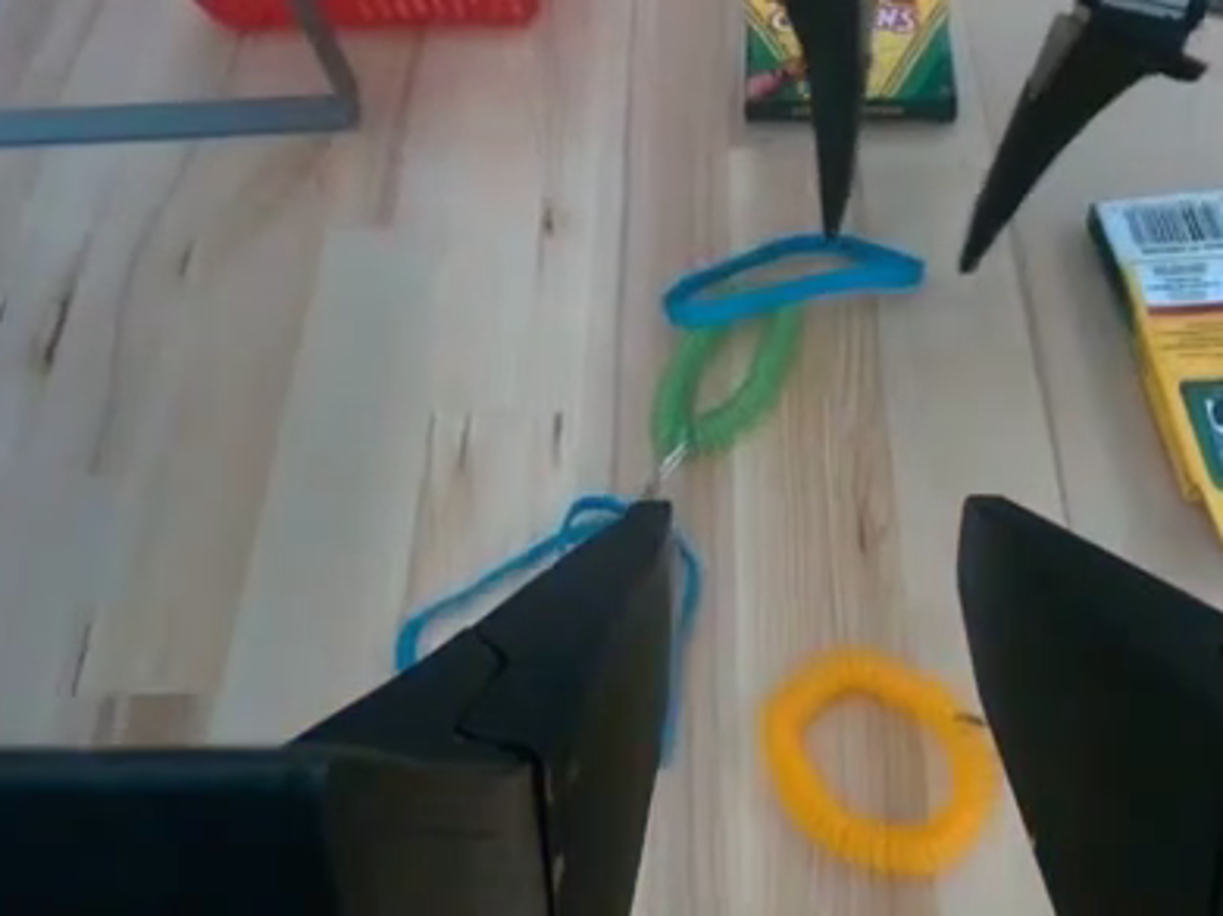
Q1. To set a cup down right next to the yellow spiral coil, which side of the image should it go on, right or left?
A1. Right

Q2. If this photo were cropped to just its left half, would most of the yellow spiral coil survive the crop?
A2. No

